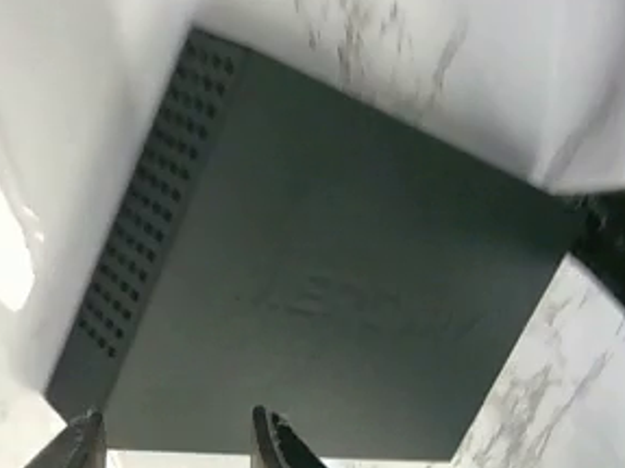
| pixel <96, 432> distance from lens | 12.7cm |
| the switch @ <321, 264> distance from lens | 22.2cm |
| pixel <417, 358> distance from lens | 26.9cm |
